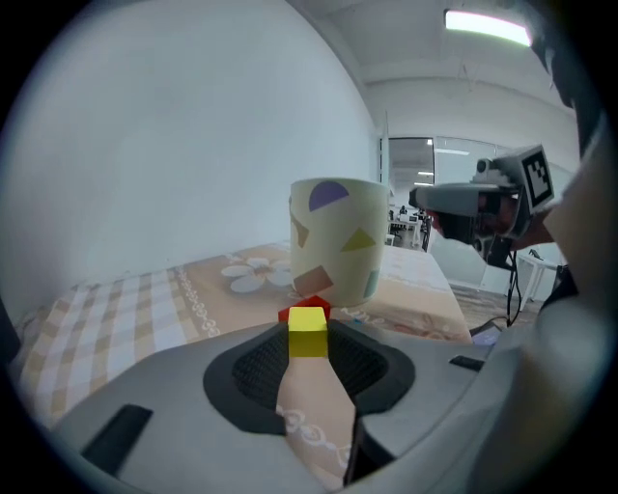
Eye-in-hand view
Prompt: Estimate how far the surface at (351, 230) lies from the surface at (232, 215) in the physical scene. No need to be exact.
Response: Approx. 0.41 m

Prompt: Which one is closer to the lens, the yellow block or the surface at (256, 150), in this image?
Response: The yellow block

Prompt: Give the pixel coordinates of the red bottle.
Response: Not in the image

